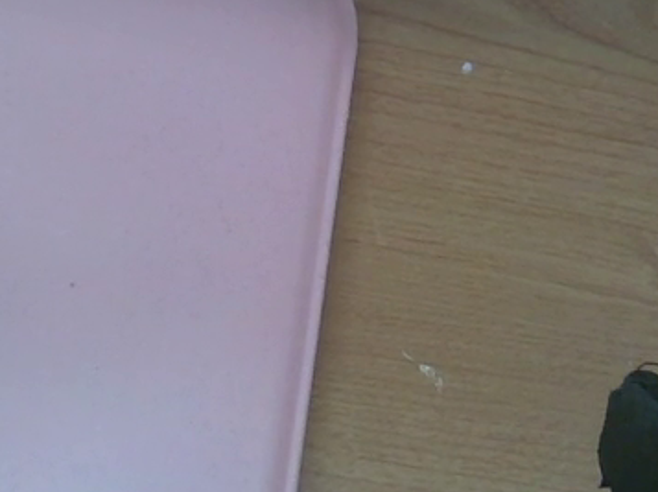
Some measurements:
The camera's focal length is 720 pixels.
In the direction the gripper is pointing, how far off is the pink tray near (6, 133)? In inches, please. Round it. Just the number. 5
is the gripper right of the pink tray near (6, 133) Yes
